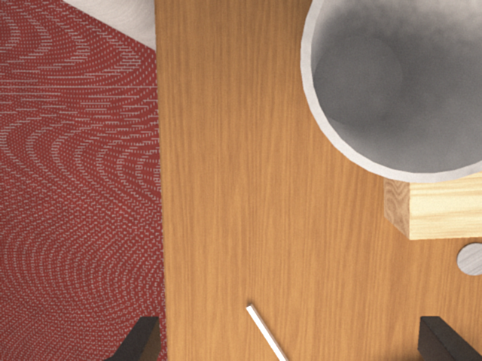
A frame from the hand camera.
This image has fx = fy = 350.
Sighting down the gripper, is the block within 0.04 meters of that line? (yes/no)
no
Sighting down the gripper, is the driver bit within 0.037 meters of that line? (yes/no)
no
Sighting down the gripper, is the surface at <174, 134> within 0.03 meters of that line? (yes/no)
no
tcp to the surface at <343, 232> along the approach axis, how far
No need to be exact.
0.11 meters
